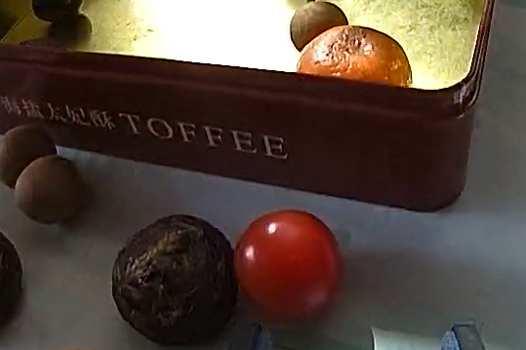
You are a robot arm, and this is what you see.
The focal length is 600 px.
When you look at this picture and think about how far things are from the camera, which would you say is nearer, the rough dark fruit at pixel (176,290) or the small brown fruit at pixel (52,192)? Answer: I'd say the rough dark fruit.
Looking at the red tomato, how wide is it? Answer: My estimate is 0.028 meters.
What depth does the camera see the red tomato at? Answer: It's 0.157 meters away.
